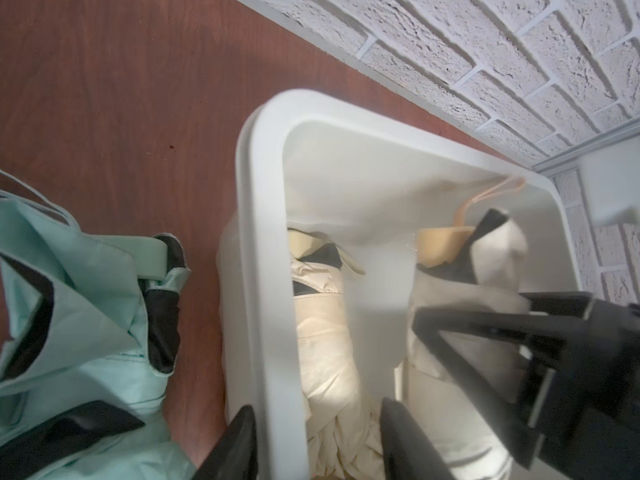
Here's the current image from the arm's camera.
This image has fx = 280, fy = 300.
proximity winner pixel (279, 328) vs pixel (116, 166) = Pixel (279, 328)
larger camera distance pixel (56, 301) or pixel (331, 37) = Pixel (331, 37)
shallower of pixel (582, 466) and pixel (374, 230) = Pixel (582, 466)
spatial distance pixel (582, 466) to pixel (56, 301) = 0.213 m
